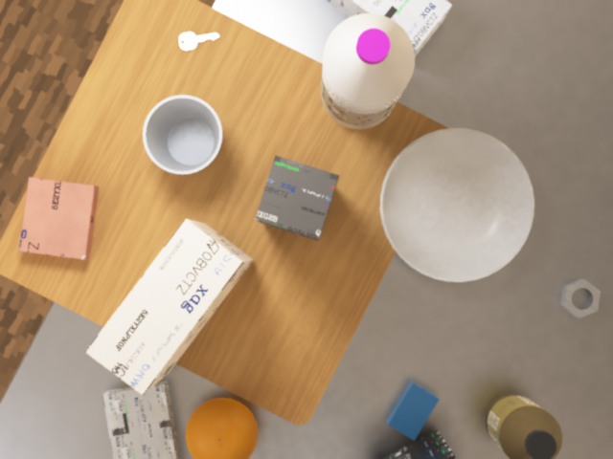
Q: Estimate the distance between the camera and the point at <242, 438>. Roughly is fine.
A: From the lens, the point at <242, 438> is about 4 feet away.
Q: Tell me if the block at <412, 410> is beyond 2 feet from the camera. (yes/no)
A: yes
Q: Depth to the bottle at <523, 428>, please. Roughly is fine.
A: The distance between the lens and the bottle at <523, 428> is 4 feet.
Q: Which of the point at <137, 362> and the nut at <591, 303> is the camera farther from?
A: In this photo, of the point at <137, 362> and the nut at <591, 303>, the more distant one is the nut at <591, 303>.
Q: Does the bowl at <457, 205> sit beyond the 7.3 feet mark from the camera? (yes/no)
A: no
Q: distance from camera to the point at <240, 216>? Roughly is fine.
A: The point at <240, 216> lies at roughly 4 feet from the camera.
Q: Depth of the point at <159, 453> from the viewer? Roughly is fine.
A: Measured from the camera, the point at <159, 453> is 4 feet away.
